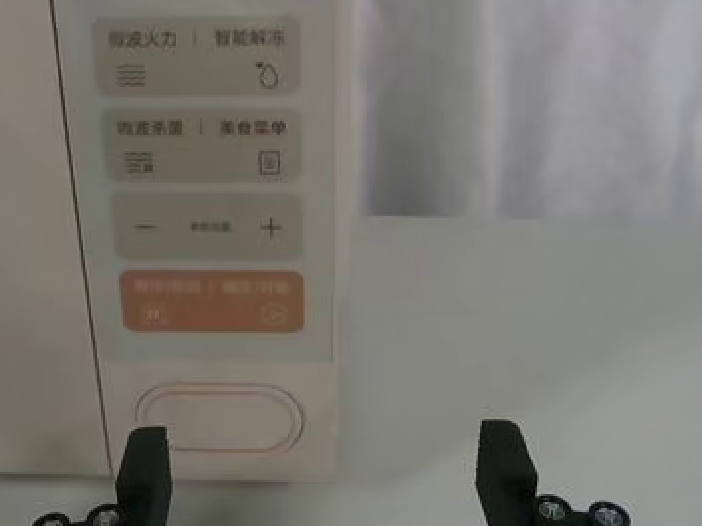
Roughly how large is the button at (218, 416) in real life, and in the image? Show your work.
Real size ≈ 5.6 cm
Edges: (137, 414), (301, 420)
Apparent size = sqrt((301 - 137)^2 + (420 - 414)^2) = 164 px
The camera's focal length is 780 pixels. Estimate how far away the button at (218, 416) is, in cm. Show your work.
Depth = focal length * real size / apparent size = 780 * 5.6 / 164 = 26.6 cm
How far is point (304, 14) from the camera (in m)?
0.212
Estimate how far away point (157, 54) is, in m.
0.218
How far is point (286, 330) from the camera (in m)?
0.252
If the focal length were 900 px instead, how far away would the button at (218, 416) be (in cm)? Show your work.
Depth = focal length * real size / apparent size = 900 * 5.6 / 164 = 30.7 cm
